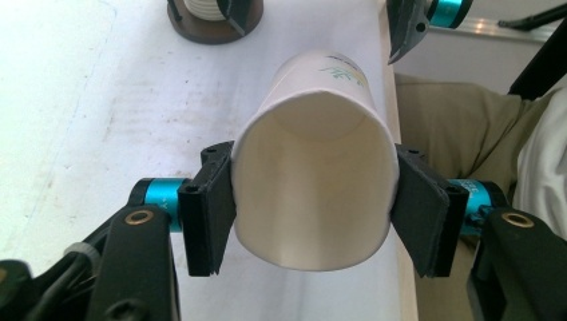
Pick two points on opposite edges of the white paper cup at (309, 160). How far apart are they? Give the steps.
Actual span ≈ 5.3 cm
Edges: (233, 160), (396, 160)
Span in pixels = 396 − 233 = 163 px
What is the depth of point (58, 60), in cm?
30.8
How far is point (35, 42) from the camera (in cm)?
31.9
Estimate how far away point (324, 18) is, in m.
0.329
